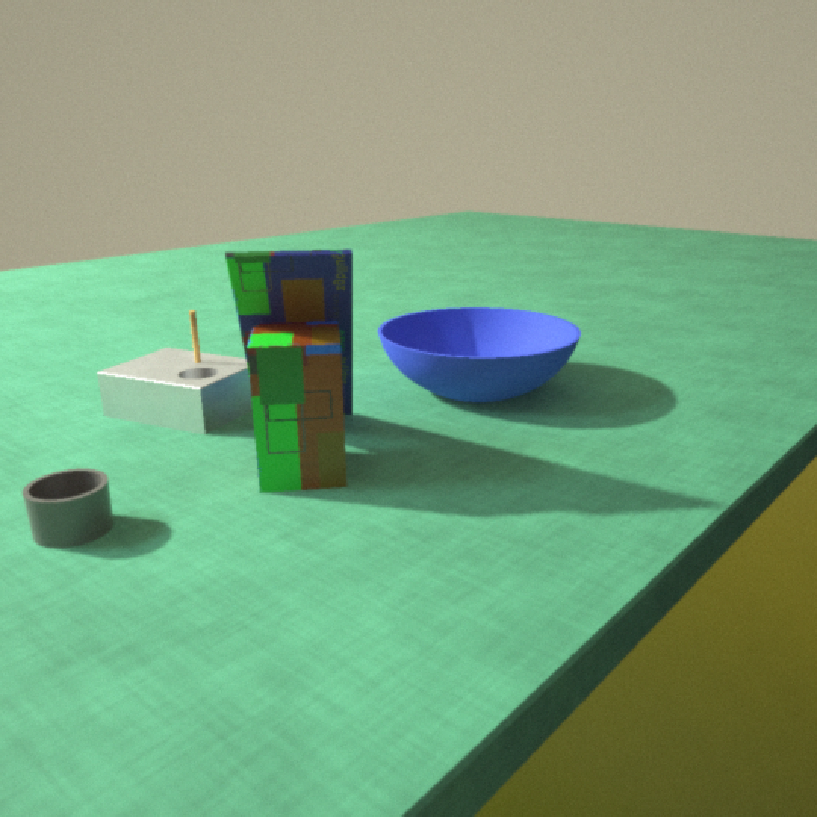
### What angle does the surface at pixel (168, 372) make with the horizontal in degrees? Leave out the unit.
0

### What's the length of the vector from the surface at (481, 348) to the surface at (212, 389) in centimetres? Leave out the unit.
24

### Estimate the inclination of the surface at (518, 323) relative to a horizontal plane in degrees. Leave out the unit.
67

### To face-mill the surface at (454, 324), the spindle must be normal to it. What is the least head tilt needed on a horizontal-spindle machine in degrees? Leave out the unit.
26

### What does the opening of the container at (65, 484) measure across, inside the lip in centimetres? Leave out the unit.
4

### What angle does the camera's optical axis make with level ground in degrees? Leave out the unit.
20

